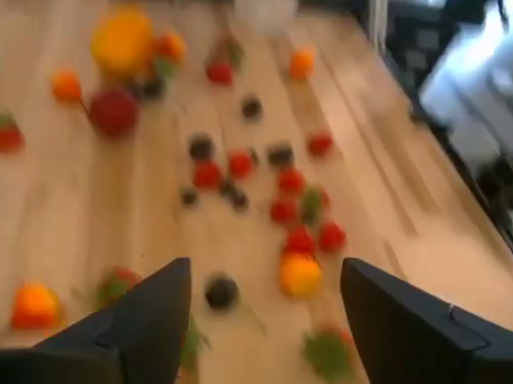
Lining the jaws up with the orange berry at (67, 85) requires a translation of 18.1 centimetres to the left and 4.7 centimetres up.
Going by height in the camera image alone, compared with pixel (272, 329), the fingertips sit higher.
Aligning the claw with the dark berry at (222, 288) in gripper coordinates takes 2.2 centimetres to the left and 8.4 centimetres down.
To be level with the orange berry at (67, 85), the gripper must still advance 28.9 centimetres.
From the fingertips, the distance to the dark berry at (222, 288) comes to 15.5 centimetres.
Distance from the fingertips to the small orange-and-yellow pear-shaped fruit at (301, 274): 17.1 centimetres.
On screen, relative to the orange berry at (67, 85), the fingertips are lower.
